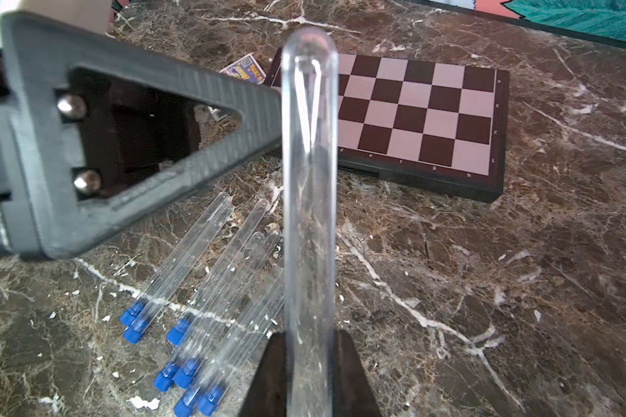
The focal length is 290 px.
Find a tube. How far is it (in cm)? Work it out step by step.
Pixel: (313, 260)
Opposite edges: (284, 231), (335, 231)
Apparent size = 335 - 284 = 51 px
Real size ≈ 1.3 cm
Distance = focal length × real size / apparent size = 290 × 1.3 / 51 = 7.4 cm
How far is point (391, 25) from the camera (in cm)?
42.6
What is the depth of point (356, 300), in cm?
28.4
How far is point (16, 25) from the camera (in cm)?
7.7
